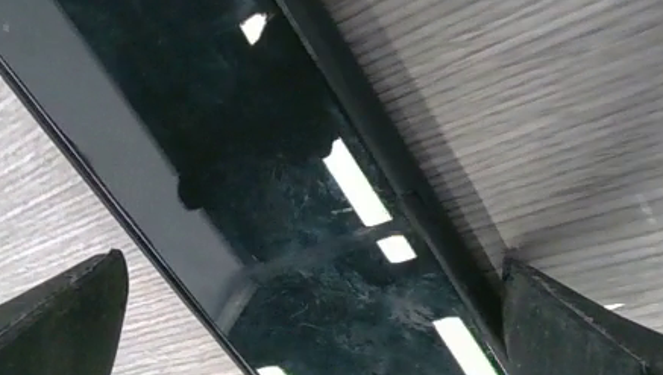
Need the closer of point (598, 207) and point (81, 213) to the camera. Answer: point (598, 207)
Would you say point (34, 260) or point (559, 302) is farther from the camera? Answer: point (34, 260)
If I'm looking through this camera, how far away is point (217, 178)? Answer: approx. 15.3 centimeters
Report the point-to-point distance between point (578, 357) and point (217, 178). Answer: approx. 8.7 centimeters
